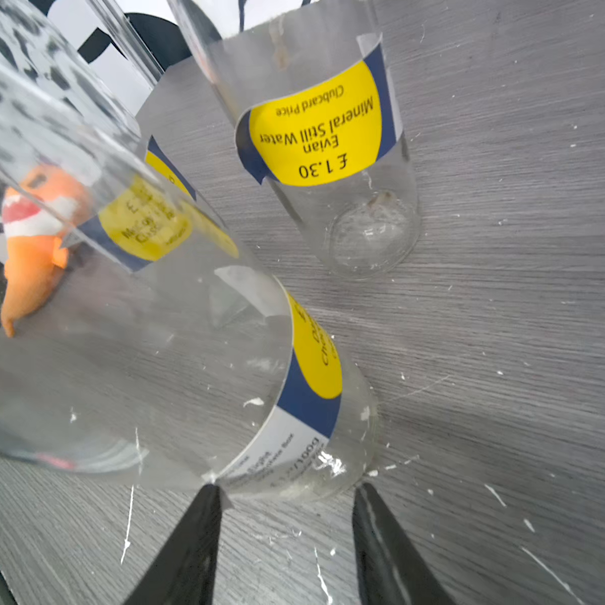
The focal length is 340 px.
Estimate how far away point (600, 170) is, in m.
0.177
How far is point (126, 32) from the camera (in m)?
0.660
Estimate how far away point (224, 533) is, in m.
0.189
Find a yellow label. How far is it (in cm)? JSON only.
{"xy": [315, 351], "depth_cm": 10.9}
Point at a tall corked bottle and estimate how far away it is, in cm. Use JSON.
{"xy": [295, 70], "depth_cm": 11.3}
